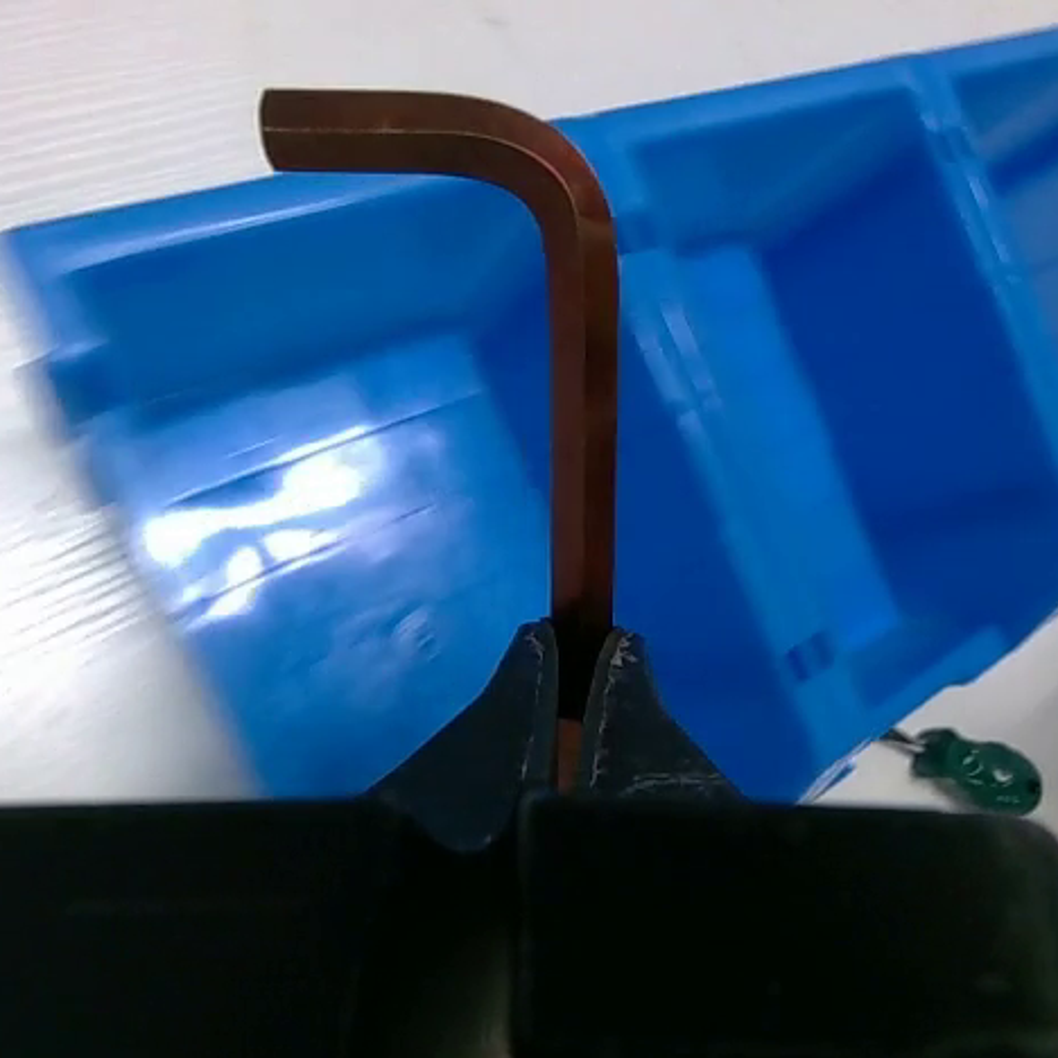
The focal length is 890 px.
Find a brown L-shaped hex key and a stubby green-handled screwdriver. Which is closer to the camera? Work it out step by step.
Brown L-shaped hex key: at (315, 129), depth ≈ 11.4 cm
Stubby green-handled screwdriver: at (984, 774), depth ≈ 41.3 cm
Comparison: 11.4 < 41.3
Answer: brown L-shaped hex key
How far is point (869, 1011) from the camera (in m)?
0.029
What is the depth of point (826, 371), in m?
0.408
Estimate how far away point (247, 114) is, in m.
0.318
